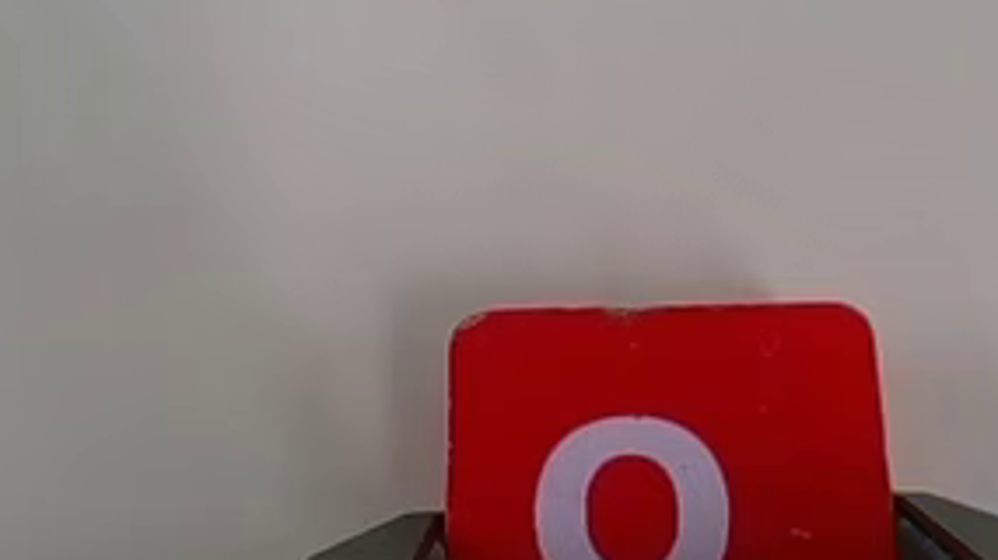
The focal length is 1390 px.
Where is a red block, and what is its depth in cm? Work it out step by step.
Position in the image: (667, 491)
Endpoints: (448, 532), (889, 518)
Span in pixels = sqrt((889 - 448)**2 + (532 - 518)**2) = 441 px
Physical span ~ 3.0 cm
Distance from the camera = focal length * physical span / span in pixels = 1390 * 3.0 / 441 = 9.5 cm
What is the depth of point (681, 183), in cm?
11.9
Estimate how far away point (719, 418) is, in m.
0.097
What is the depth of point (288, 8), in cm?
12.2
